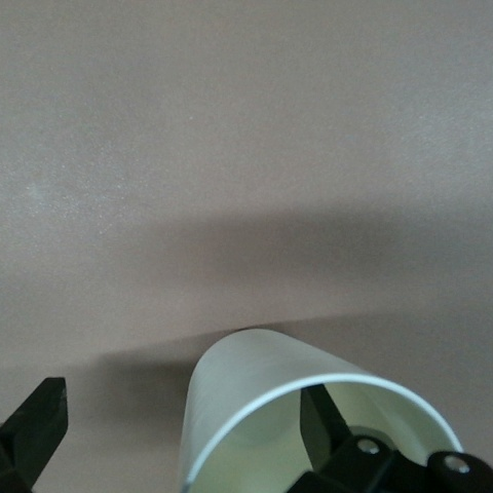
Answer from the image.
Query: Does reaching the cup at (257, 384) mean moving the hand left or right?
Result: right
